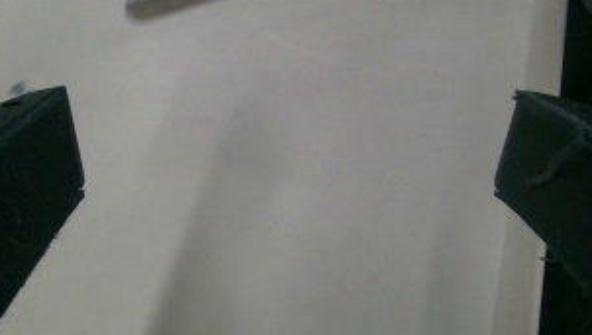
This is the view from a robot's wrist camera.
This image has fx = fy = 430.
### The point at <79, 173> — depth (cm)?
Its depth is about 8.4 cm.

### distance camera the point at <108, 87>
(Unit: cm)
About 17.8 cm from the camera.

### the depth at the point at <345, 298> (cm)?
Maybe 16.8 cm.

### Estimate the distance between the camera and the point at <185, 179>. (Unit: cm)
That's 17.2 cm.

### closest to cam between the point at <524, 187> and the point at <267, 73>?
The closer one is the point at <524, 187>.

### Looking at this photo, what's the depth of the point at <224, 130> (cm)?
Depth: 18.1 cm.

